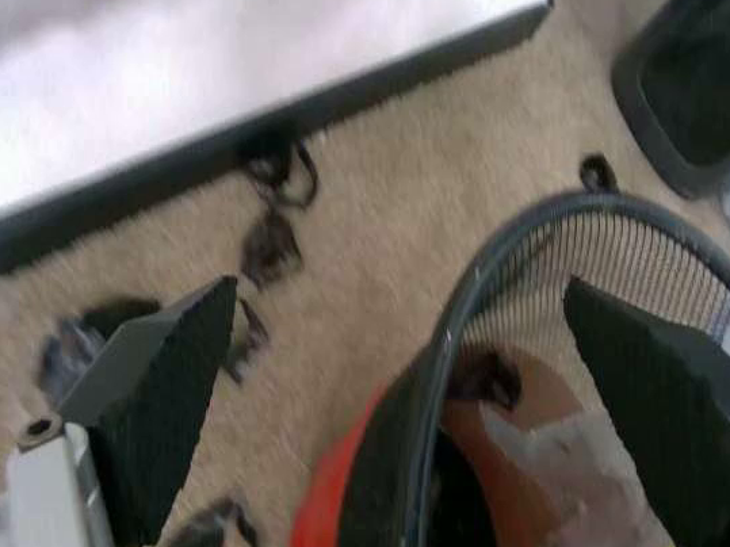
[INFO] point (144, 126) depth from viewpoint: 11.6 inches.
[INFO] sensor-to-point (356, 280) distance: 17.2 inches.
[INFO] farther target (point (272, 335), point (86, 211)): Point (272, 335).
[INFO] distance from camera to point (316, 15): 13.0 inches.
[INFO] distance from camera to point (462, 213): 20.4 inches.
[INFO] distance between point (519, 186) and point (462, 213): 4.0 inches.
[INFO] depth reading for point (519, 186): 22.3 inches.
